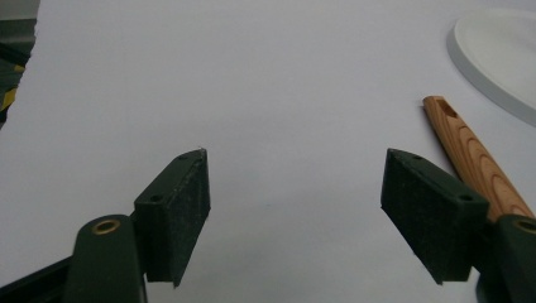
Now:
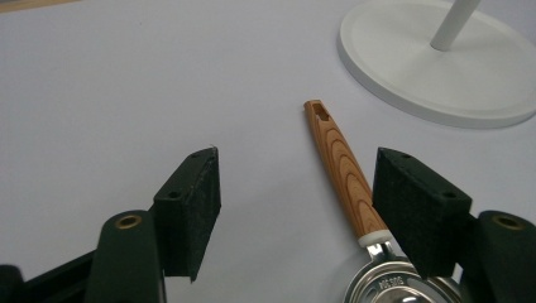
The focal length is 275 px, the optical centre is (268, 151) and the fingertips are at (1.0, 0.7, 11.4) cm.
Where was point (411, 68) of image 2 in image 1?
[534, 81]
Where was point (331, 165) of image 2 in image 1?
[469, 164]
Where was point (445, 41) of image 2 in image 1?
out of view
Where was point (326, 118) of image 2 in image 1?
[453, 115]
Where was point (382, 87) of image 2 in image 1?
[507, 95]
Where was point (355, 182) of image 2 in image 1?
[503, 185]
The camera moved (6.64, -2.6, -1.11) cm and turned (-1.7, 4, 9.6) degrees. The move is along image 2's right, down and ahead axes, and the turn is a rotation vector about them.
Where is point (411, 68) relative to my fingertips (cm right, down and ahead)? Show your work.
In image 1: (534, 81)
Lens distortion: small
Corrected for the turn = (534, 81) rotated by (1.7, -4, -9.6) degrees = (487, 37)
Parallax in x = 487 - 411 = 76 px
Pixels from centre = 487 - 268 = 219 px
Depth = (focal length · move right - pixels from centre · move ahead) / parallax = (275 · 6.64 - 219 · (-1.11)) / 76 = (1826 - (-243.09)) / 76 = 2069.09 / 76 = 27.2 cm
Right of the camera ≈ 14.3 cm
Down from the camera ≈ -8.3 cm
From the fingertips = (right, down, depth) - fingertips = (14.3, -8.3, 27.2) - (1.0, 0.7, 11.4) = (13.3, -9.0, 15.8) cm
Would the fingertips close on that exact spot? no
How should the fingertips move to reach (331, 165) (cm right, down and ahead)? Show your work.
In image 1: (469, 164)
Lens distortion: small
Corrected for the turn = (469, 164) rotated by (1.7, -4, -9.6) degrees = (440, 125)
Parallax in x = 440 - 331 = 109 px
Pixels from centre = 440 - 268 = 172 px
Depth = (focal length · move right - pixels from centre · move ahead) / parallax = (275 · 6.64 - 172 · (-1.11)) / 109 = (1826 - (-190.92)) / 109 = 2016.92 / 109 = 18.5 cm
Right of the camera = (x - centre x) · depth / focal length = (331 - 268) · 18.5 / 275 = 4.2 cm
Down from the camera = (y - centre y) · depth / focal length = (165 - 151) · 18.5 / 275 = 0.9 cm
From the fingertips = (right, down, depth) - fingertips = (4.2, 0.9, 18.5) - (1.0, 0.7, 11.4) = (3.2, 0.2, 7.1) cm
Would the fingertips close on that exact spot? no
